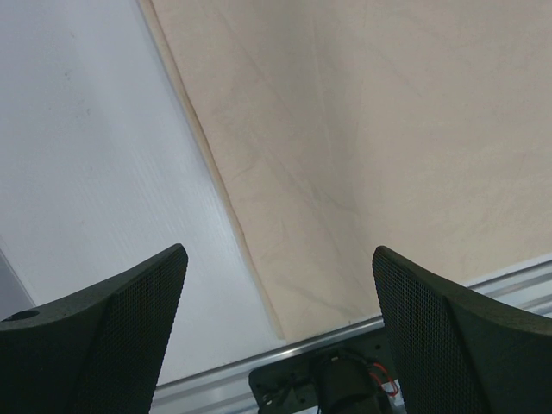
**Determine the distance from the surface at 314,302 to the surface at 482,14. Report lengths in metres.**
That's roughly 0.309 m.

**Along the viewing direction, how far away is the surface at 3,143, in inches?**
I'd estimate 11.0 in.

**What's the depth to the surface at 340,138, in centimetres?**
The camera is 30.7 cm from the surface at 340,138.

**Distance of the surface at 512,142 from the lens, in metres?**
I'd say 0.326 m.

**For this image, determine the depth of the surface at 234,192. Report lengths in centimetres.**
It's roughly 31.1 cm from the lens.

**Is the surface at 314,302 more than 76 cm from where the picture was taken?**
No.

